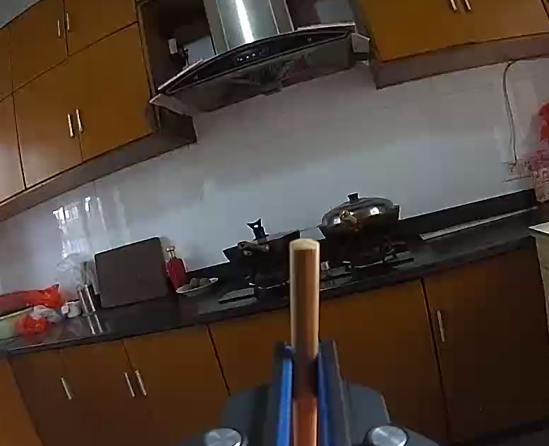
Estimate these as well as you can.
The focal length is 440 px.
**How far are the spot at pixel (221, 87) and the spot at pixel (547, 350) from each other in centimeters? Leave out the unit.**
162

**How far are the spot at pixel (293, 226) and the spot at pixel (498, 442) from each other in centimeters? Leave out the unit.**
129

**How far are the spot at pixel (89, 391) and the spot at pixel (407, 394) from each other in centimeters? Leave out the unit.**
131

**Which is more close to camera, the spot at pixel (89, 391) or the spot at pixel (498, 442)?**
spot at pixel (498, 442)

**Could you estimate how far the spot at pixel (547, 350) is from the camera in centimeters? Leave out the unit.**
125

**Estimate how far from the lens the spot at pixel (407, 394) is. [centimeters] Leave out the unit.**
137

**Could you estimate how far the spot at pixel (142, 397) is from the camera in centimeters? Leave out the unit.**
160

